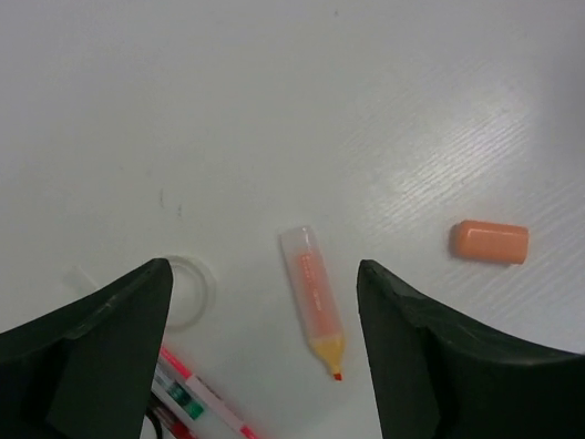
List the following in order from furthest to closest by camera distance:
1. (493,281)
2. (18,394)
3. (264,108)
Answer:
1. (264,108)
2. (493,281)
3. (18,394)

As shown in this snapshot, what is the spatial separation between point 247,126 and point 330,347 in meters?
0.160

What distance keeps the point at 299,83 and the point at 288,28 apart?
0.136 feet

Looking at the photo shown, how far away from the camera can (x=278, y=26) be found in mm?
307

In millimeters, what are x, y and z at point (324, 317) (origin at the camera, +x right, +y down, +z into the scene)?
(21, 64, 285)

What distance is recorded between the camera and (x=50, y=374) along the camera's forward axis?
2.82 inches

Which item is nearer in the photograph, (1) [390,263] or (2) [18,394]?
(2) [18,394]

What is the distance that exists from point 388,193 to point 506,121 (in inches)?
3.54

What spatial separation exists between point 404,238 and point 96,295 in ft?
0.720

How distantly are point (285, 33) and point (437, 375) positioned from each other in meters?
0.281

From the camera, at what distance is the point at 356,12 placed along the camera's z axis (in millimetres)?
302

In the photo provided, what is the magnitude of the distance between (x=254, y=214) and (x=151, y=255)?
0.080 metres

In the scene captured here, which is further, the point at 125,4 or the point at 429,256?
the point at 125,4

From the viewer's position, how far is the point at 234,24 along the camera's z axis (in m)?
0.310

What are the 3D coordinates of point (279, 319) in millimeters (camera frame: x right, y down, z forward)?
(-9, 68, 293)

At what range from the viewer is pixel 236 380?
293 mm

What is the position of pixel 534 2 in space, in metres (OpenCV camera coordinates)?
(0.161, -0.144, 0.290)

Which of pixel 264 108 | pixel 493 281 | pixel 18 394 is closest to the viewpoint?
pixel 18 394

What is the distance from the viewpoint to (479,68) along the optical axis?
0.291m

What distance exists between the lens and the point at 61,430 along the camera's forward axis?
7.5cm

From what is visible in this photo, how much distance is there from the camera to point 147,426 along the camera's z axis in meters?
0.296

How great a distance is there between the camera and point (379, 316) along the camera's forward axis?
118mm

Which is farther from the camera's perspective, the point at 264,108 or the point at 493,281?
the point at 264,108
